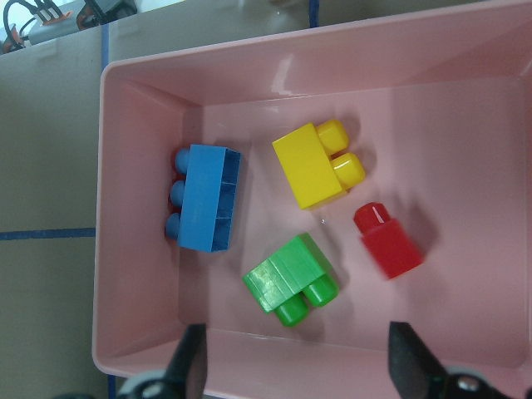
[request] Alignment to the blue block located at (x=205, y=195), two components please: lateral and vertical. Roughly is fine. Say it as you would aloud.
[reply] Left by seven centimetres, up by four centimetres
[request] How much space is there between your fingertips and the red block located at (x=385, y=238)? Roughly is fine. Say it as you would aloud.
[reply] Fifteen centimetres
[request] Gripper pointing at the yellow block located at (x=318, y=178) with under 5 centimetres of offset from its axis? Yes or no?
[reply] No
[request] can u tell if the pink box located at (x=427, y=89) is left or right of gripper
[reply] Right
